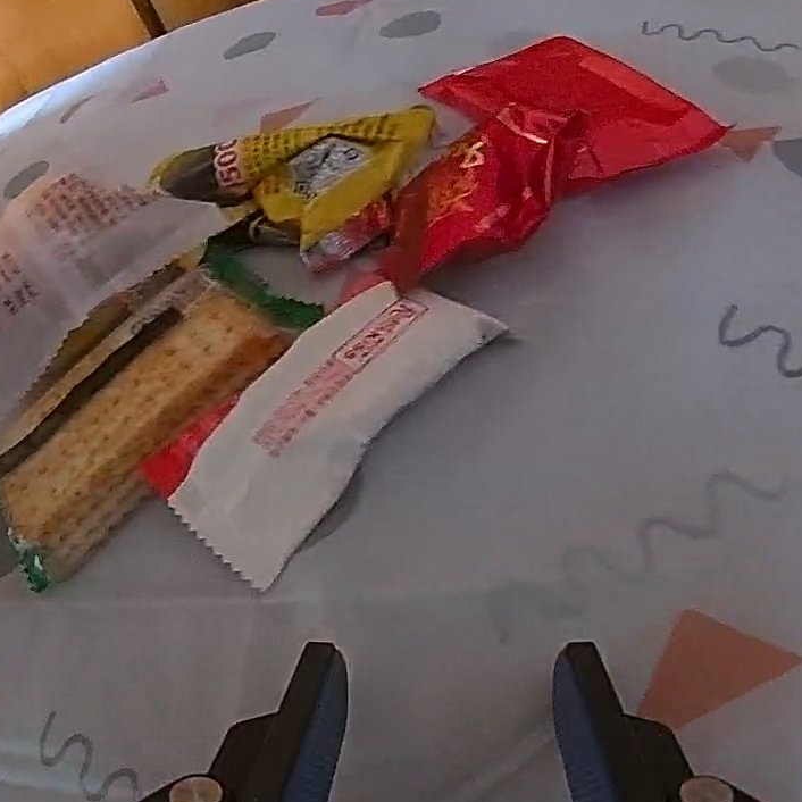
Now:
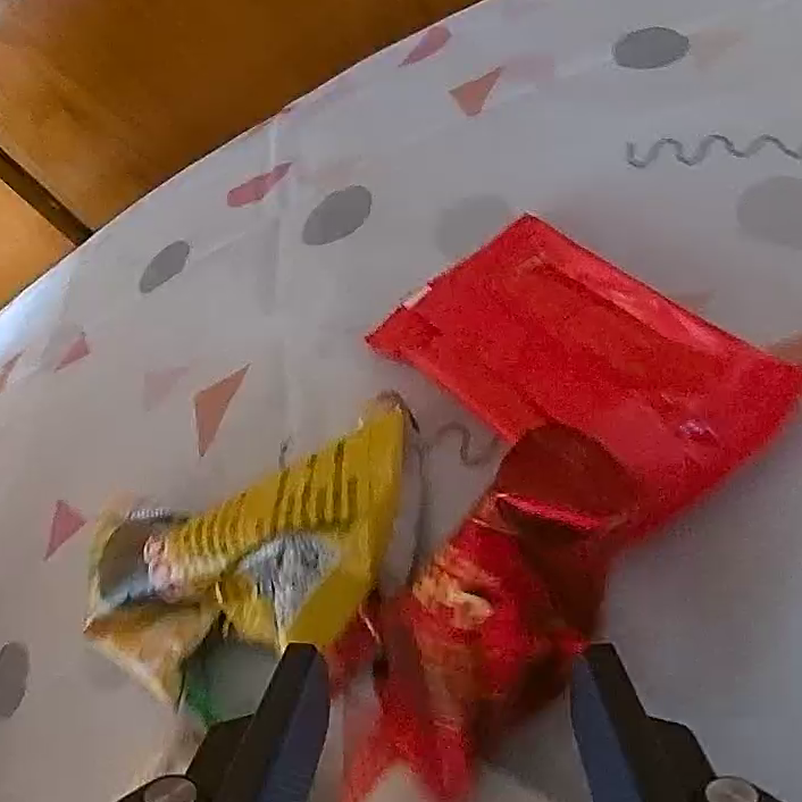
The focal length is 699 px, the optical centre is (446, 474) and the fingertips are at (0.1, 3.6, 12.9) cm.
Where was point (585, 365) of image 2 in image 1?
[583, 97]
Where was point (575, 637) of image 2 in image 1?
[543, 208]
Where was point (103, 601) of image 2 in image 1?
[160, 187]
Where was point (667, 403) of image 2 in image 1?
[635, 122]
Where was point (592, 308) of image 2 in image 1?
[596, 78]
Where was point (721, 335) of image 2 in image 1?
[683, 102]
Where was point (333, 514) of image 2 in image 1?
[375, 135]
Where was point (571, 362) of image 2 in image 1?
[574, 95]
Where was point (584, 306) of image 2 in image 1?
[590, 76]
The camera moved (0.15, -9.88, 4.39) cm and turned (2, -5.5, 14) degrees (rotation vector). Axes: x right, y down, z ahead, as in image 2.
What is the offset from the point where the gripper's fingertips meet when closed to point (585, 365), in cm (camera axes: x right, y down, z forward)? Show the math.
Match in image 1: (583, 97)
Lens distortion: too large to triangulate
Estimated depth ≈ 15.8 cm
Right of the camera = (x - centre x) · depth / focal length = (585 - 446) · 15.8 / 699 = 3.1 cm
Down from the camera = (y - centre y) · depth / focal length = (365 - 474) · 15.8 / 699 = -2.5 cm
From the fingertips = (right, down, depth) - fingertips = (3.1, -2.5, 15.8) - (0.1, 3.6, 12.9) = (3.0, -6.1, 2.9) cm
Would closing now pinch that exact spot? no
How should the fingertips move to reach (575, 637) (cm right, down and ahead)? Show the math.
Match in image 1: (543, 208)
Lens distortion: large, but it mostly cancels out here
With the camera's turn undone = (543, 208) rotated by (-2, 5.5, -14) degrees = (545, 208)
Parallax in y = 208 - 637 = -429 px
Pixels from centre = 208 - 474 = -266 px
Depth = (focal length · move down - pixels from centre · move ahead) / parallax = (699 · (-9.88) - (-266) · 4.39) / (-429) = (-6906.12 - (-1167.74)) / (-429) = -5738.38 / (-429) = 13.4 cm
Right of the camera = (x - centre x) · depth / focal length = (575 - 446) · 13.4 / 699 = 2.5 cm
Down from the camera = (y - centre y) · depth / focal length = (637 - 474) · 13.4 / 699 = 3.1 cm
From the fingertips = (right, down, depth) - fingertips = (2.5, 3.1, 13.4) - (0.1, 3.6, 12.9) = (2.4, -0.5, 0.5) cm
Would closing now pinch that exact spot? maybe
